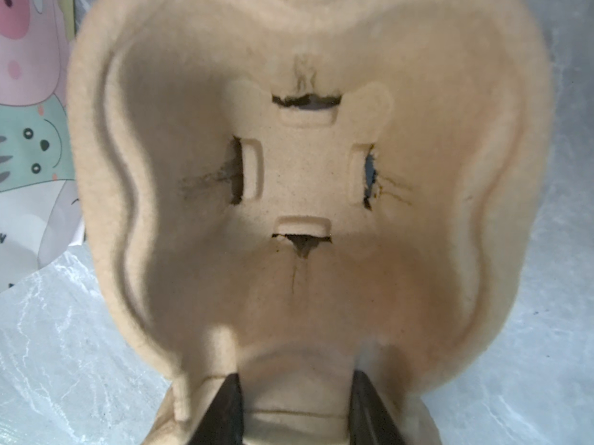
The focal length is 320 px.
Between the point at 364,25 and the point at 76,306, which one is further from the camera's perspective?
the point at 76,306

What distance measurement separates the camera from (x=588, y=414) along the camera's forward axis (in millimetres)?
155

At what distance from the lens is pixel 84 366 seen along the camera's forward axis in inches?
7.41

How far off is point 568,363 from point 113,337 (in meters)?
0.23

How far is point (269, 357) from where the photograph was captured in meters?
0.09

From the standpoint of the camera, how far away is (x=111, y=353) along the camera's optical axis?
0.18m

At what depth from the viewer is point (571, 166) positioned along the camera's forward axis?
0.13 meters

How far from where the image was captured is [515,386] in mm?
156

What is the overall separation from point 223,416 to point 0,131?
0.10 meters

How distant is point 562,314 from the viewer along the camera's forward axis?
143 millimetres

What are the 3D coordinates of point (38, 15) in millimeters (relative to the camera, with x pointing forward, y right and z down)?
(110, -91, -69)

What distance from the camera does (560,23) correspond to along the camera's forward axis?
0.370ft

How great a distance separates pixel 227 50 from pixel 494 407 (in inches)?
7.34

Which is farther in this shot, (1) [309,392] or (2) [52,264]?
(2) [52,264]

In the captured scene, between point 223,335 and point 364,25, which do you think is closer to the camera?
point 364,25

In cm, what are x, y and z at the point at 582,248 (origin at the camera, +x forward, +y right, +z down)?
(13.4, 11.8, 1.0)

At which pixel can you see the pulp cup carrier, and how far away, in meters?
[309, 174], 0.113 meters
